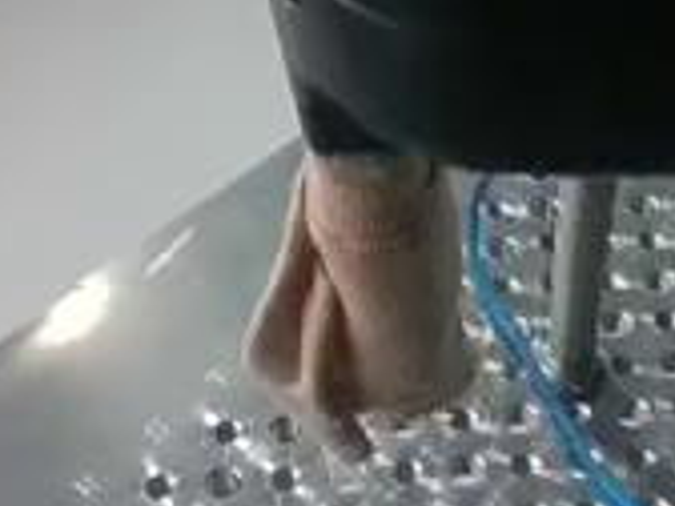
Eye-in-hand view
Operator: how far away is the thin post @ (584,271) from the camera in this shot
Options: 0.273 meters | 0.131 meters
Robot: 0.273 meters
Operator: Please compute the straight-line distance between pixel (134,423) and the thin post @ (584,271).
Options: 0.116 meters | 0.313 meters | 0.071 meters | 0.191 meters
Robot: 0.116 meters
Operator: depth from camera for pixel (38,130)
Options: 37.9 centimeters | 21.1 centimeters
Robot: 37.9 centimeters
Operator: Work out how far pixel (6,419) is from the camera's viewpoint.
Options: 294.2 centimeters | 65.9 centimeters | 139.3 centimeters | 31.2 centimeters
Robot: 31.2 centimeters
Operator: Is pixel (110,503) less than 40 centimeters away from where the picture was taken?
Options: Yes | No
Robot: Yes
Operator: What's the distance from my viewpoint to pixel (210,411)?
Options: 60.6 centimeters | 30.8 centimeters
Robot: 30.8 centimeters
